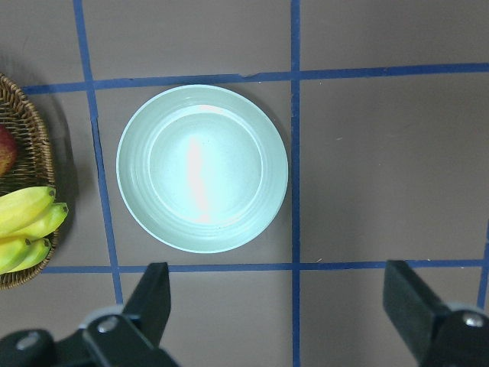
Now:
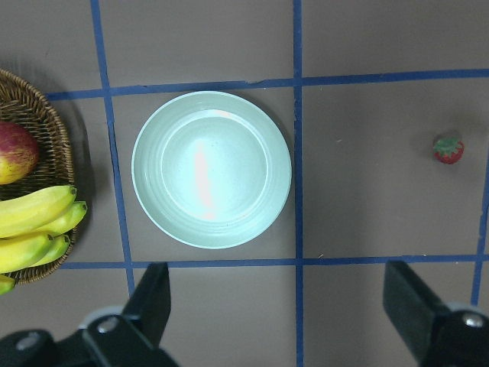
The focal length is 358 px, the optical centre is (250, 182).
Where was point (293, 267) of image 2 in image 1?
[290, 272]
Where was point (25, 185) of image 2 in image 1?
[3, 185]
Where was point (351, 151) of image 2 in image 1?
[351, 149]
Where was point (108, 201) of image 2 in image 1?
[92, 202]
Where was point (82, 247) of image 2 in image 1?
[65, 251]
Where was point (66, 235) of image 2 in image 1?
[47, 238]
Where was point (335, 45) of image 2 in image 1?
[335, 36]
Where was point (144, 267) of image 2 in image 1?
[131, 272]
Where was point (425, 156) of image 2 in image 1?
[430, 155]
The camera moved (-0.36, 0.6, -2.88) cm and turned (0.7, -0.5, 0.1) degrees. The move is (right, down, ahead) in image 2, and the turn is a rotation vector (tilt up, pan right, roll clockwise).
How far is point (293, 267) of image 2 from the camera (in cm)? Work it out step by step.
In image 1: (290, 272)
Lens distortion: small
Without the rotation = (290, 272) rotated by (-0.7, 0.5, -0.1) degrees = (293, 277)
Disparity in y = 277 - 267 = 10 px
Pixels from centre = 277 - 182 = 95 px
Depth = (focal length × move down - pixels from centre × move ahead) / disparity = (358 × 0.6 - 95 × (-2.88)) / 10 = (214.8 - (-273.6)) / 10 = 488.4 / 10 = 48.8 cm
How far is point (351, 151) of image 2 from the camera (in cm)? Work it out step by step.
In image 1: (351, 149)
Lens distortion: small
Without the rotation = (351, 149) rotated by (-0.7, 0.5, -0.1) degrees = (354, 153)
Disparity in x = 354 - 351 = 3 px, too small to triangulate
Depth ≈ 44.9 cm
